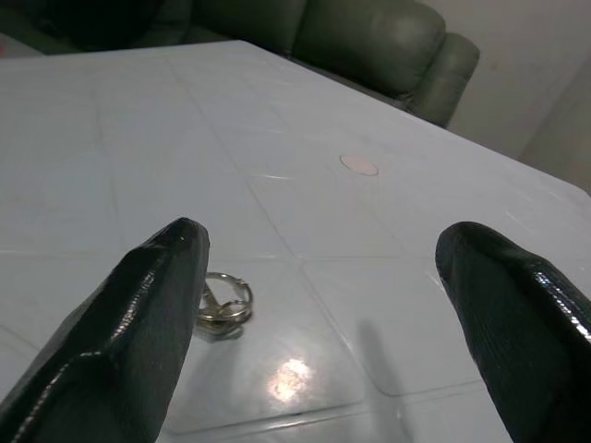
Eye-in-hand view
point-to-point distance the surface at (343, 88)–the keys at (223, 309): 67 centimeters
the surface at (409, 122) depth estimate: 71 centimeters
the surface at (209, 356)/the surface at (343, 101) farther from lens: The surface at (343, 101)
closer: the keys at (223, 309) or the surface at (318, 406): The surface at (318, 406)
